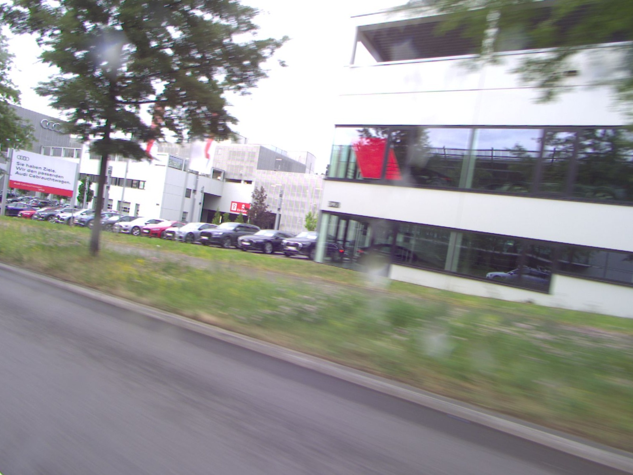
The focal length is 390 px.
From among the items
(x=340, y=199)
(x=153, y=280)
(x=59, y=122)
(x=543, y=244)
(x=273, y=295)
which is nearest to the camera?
(x=273, y=295)

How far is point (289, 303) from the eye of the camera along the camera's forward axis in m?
6.54

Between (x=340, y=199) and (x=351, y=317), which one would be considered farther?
(x=340, y=199)

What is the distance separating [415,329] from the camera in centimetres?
564

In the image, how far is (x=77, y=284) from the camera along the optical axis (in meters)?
7.88

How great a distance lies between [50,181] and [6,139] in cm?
2457

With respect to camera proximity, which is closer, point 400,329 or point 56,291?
point 400,329

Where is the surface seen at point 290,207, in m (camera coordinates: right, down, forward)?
(-5.04, -5.41, 73.73)

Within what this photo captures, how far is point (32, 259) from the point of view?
31.1 feet

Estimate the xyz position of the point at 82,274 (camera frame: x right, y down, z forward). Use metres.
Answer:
(-5.10, 0.78, 8.36)

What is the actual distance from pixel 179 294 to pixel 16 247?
666 cm

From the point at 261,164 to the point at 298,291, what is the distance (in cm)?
7116

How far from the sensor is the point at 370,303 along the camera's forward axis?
22.1 feet

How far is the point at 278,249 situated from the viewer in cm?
2278

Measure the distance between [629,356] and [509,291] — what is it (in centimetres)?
988

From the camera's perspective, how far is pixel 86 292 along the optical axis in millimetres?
7433

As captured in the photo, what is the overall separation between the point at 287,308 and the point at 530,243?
1198 cm

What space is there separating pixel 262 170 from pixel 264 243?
2275 inches

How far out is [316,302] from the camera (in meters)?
7.08

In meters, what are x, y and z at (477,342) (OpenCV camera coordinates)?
(2.37, 1.50, 5.76)

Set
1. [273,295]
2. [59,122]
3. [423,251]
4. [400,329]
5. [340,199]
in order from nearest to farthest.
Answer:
[400,329] → [273,295] → [59,122] → [340,199] → [423,251]

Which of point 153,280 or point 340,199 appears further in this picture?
point 340,199

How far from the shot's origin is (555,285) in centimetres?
1408
